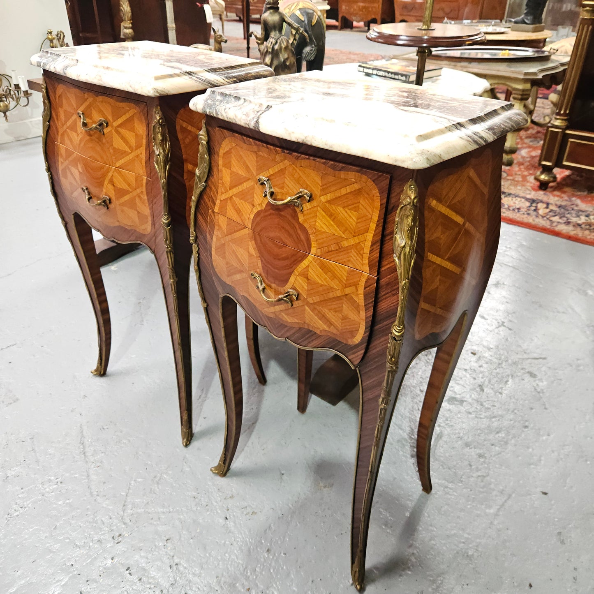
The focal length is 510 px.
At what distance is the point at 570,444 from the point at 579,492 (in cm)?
16

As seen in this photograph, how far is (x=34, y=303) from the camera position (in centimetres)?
188

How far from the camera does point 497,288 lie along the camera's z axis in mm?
2049

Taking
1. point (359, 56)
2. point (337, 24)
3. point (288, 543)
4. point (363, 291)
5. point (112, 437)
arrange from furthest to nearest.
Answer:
point (337, 24)
point (359, 56)
point (112, 437)
point (288, 543)
point (363, 291)

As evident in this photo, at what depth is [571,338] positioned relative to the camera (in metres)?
1.78

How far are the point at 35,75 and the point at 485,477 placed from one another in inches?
148

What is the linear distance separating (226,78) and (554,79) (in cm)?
332

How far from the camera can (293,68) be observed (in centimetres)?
140

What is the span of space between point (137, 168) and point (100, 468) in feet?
2.46

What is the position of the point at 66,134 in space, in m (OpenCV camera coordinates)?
(-0.54, -0.38, 1.21)

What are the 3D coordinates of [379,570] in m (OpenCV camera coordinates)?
(0.18, 0.58, 1.09)

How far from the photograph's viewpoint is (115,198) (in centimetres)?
117

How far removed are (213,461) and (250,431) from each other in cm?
14

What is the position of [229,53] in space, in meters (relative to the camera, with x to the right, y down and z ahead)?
(-0.79, -2.87, 6.03)

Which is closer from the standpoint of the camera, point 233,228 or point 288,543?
point 233,228

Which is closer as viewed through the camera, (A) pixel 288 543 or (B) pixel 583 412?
(A) pixel 288 543

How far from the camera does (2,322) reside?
5.82 feet

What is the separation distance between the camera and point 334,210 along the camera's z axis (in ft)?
2.55

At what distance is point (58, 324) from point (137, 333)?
0.28 m

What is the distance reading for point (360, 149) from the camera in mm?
689

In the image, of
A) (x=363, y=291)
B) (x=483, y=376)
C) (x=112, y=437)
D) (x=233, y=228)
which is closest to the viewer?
(x=363, y=291)

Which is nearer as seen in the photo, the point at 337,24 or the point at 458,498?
the point at 458,498

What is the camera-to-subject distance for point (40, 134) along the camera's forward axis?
3559 millimetres
